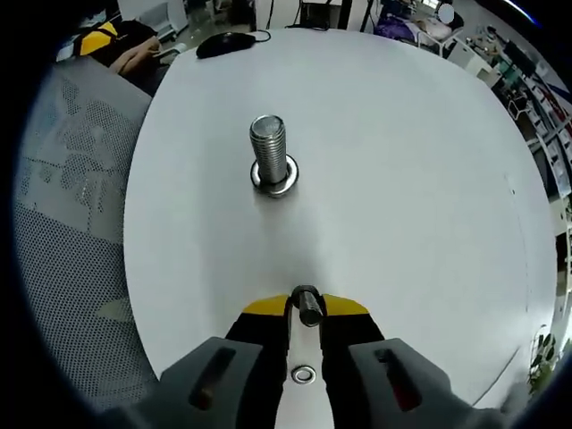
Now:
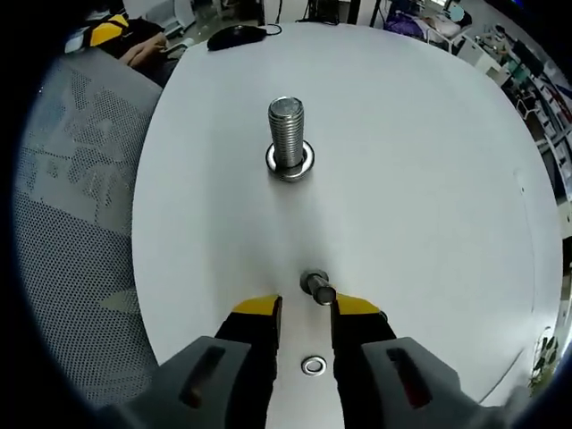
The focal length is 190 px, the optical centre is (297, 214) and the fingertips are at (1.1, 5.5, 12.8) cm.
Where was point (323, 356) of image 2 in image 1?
[312, 366]
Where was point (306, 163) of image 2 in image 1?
[290, 178]
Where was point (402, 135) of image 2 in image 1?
[391, 143]
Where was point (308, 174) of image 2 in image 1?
[293, 189]
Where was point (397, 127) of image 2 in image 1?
[386, 135]
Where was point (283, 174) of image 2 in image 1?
[268, 190]
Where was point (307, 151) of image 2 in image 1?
[292, 166]
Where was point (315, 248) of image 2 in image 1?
[302, 262]
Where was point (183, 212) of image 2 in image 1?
[172, 224]
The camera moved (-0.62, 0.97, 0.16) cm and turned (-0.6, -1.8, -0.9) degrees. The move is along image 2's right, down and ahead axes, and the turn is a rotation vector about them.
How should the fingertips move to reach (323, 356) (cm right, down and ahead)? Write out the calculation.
In image 1: (312, 366)
Lens distortion: too large to triangulate
Estimated depth ≈ 11.3 cm
Right of the camera ≈ 2.0 cm
Down from the camera ≈ 10.8 cm
From the fingertips = (right, down, depth) - fingertips = (2.0, 10.8, 11.3) - (1.1, 5.5, 12.8) = (0.9, 5.3, -1.5) cm
Is that point where the fingertips would close? no
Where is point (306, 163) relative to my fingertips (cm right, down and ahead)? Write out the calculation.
In image 1: (290, 178)
Lens distortion: too large to triangulate
Estimated depth ≈ 13.5 cm
Right of the camera = (x - centre x) * depth / focal length = (306 - 297) * 13.5 / 190 = 0.6 cm
Down from the camera = (y - centre y) * depth / focal length = (163 - 214) * 13.5 / 190 = -3.6 cm
From the fingertips = (right, down, depth) - fingertips = (0.6, -3.6, 13.5) - (1.1, 5.5, 12.8) = (-0.5, -9.1, 0.7) cm
Is that point where the fingertips would close? no
